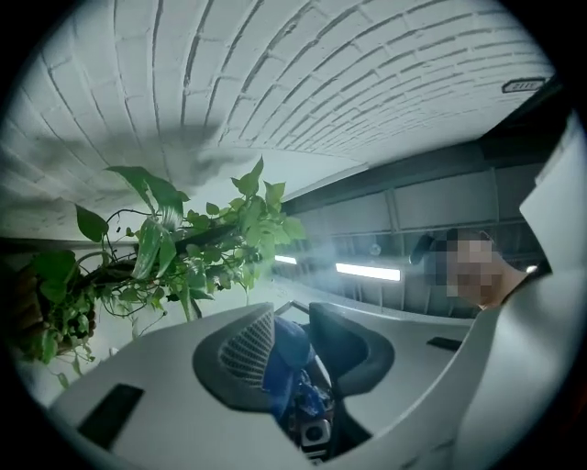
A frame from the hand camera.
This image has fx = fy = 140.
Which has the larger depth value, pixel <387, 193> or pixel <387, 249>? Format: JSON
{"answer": "pixel <387, 249>"}
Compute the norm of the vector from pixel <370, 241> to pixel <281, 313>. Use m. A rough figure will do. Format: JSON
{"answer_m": 3.1}
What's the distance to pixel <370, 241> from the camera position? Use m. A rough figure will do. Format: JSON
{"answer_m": 2.4}
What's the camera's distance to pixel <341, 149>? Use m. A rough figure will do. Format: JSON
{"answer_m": 0.8}
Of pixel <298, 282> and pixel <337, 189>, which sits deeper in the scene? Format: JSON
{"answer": "pixel <298, 282>"}
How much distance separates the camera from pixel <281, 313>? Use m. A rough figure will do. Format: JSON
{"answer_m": 3.7}
